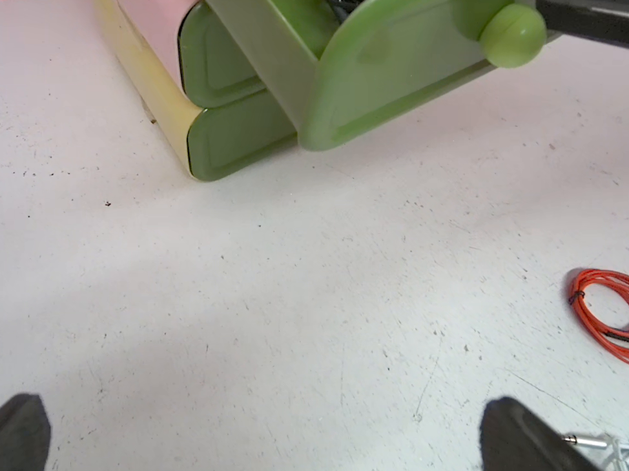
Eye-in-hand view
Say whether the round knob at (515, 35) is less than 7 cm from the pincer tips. No
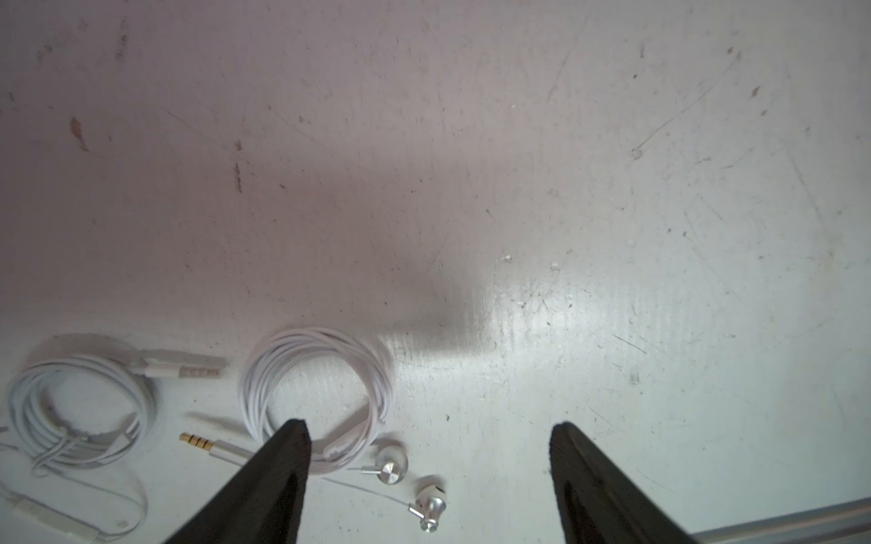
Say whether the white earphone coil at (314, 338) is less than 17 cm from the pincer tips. Yes
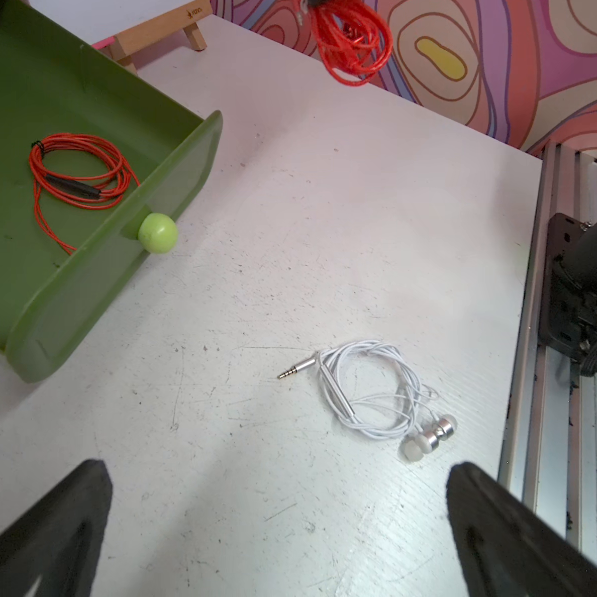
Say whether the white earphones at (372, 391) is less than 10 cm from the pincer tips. No
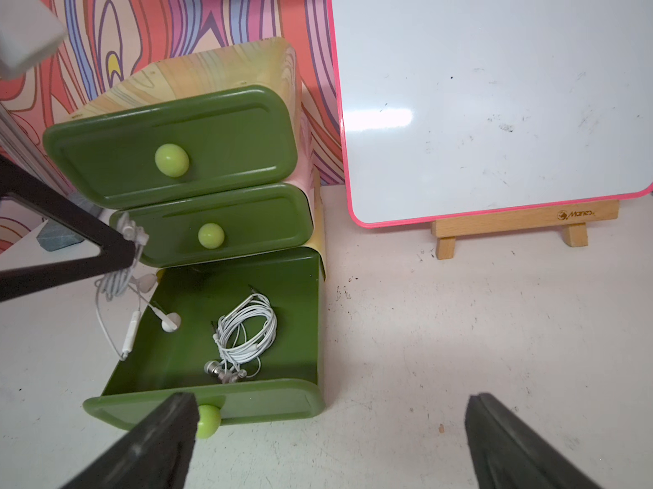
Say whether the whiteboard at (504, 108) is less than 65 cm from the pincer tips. Yes
